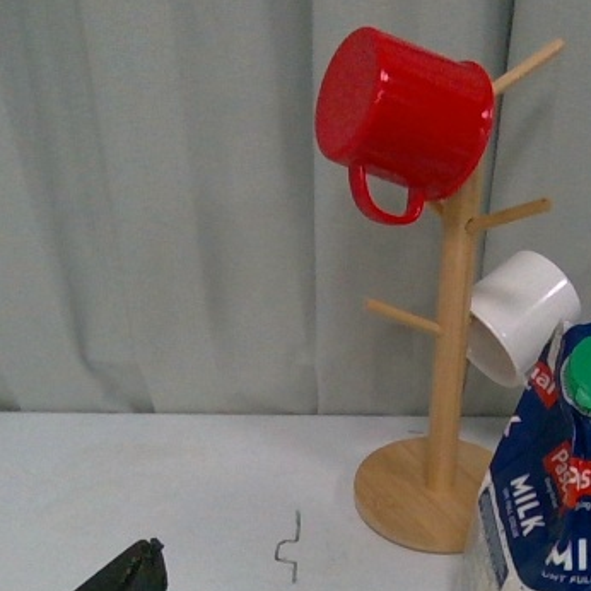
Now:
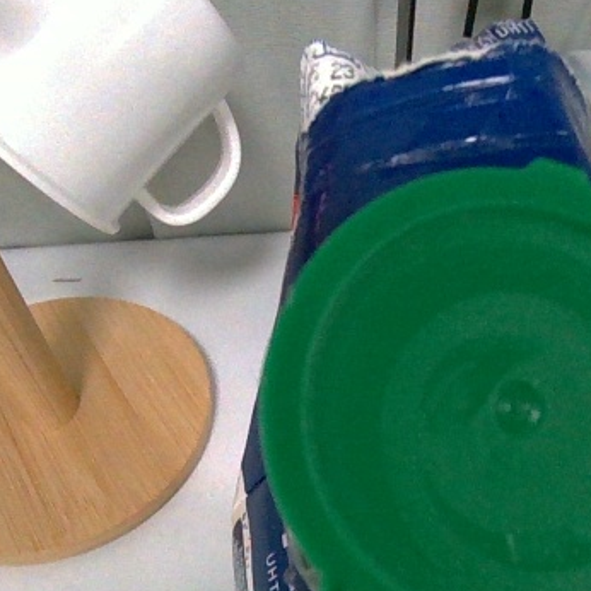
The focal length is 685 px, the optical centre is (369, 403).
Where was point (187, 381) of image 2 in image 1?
hidden
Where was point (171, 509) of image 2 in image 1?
hidden
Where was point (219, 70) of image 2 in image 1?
[573, 320]
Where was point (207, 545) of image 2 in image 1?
hidden
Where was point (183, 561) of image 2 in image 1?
hidden
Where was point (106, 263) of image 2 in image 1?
hidden
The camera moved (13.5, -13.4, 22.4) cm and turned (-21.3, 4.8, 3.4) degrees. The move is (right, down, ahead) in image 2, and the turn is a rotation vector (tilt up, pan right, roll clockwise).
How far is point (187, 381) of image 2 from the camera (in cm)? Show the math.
Same point in image 1: hidden, so can't triangulate
Depth ≈ 28.4 cm
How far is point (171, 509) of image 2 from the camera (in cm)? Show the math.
Same point in image 1: hidden, so can't triangulate
Depth ≈ 26.2 cm
